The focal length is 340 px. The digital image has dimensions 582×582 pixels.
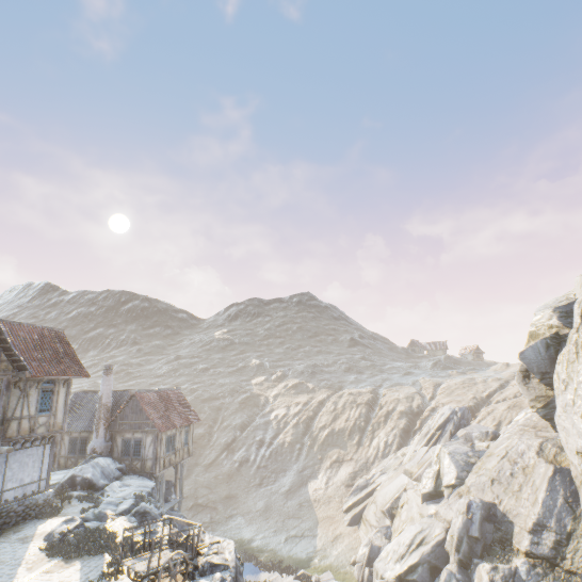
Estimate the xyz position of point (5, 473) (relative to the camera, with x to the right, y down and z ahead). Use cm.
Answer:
(-1383, 892, 1609)

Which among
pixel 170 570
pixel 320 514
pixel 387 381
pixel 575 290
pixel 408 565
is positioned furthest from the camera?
pixel 387 381

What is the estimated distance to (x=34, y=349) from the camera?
60.7 feet

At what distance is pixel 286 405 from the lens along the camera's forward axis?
6377 centimetres

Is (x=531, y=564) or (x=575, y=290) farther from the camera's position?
(x=575, y=290)

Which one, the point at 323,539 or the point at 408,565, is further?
the point at 323,539

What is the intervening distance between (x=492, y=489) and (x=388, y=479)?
15015 millimetres

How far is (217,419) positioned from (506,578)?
49716mm

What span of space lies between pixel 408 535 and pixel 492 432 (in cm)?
1203

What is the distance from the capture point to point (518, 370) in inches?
1105

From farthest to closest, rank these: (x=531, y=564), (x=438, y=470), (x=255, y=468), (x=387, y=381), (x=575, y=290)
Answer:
(x=387, y=381), (x=255, y=468), (x=438, y=470), (x=575, y=290), (x=531, y=564)

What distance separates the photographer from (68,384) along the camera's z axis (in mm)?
19333

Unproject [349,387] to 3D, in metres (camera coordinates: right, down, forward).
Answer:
(11.99, 20.31, 70.75)

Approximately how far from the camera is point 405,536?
25555 millimetres

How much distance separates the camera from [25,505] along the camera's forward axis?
16.6 meters

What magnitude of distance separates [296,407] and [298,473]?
57.5ft

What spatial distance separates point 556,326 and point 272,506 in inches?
1373

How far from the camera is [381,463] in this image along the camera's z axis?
143ft

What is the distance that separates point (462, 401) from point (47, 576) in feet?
177

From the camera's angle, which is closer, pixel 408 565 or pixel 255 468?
pixel 408 565

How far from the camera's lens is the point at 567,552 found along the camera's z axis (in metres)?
17.7

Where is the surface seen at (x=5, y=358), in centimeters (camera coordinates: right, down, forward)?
(-1286, 310, 1506)

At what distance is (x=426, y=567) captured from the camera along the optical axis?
2219 centimetres
